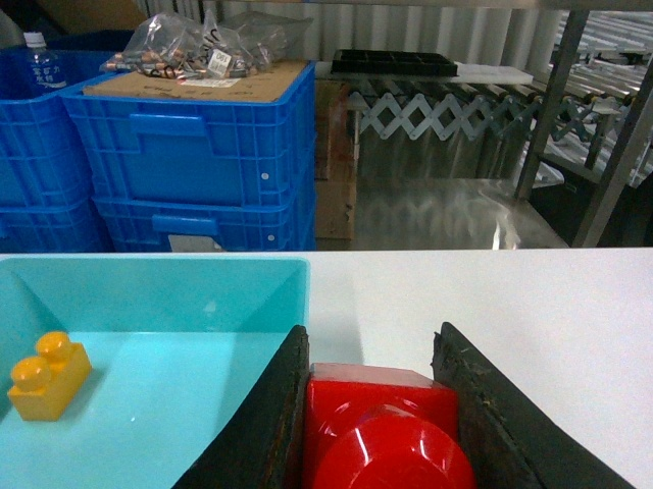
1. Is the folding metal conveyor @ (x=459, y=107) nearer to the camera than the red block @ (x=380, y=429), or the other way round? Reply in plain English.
the red block
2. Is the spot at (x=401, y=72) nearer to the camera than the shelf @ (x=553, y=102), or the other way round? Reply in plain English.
the shelf @ (x=553, y=102)
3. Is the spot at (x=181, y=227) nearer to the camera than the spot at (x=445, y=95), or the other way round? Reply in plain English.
the spot at (x=181, y=227)
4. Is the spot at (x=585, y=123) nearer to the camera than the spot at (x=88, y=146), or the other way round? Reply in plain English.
the spot at (x=88, y=146)
